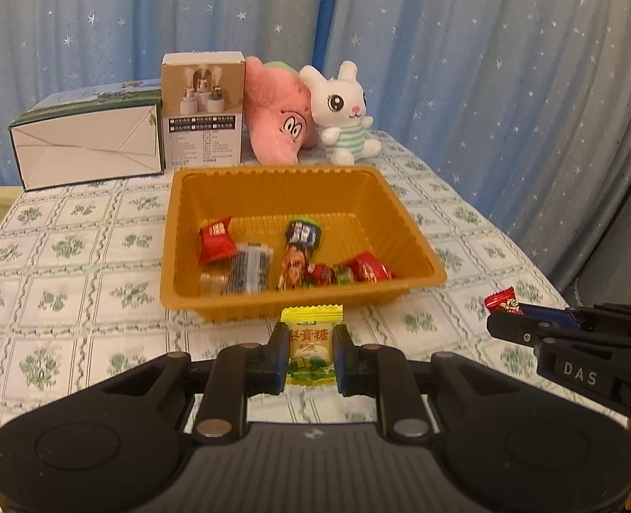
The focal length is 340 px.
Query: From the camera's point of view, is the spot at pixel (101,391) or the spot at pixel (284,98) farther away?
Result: the spot at pixel (284,98)
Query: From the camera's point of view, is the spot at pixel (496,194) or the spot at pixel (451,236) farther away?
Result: the spot at pixel (496,194)
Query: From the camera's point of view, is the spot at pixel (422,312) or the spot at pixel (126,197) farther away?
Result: the spot at pixel (126,197)
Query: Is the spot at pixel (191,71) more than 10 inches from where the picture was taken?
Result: yes
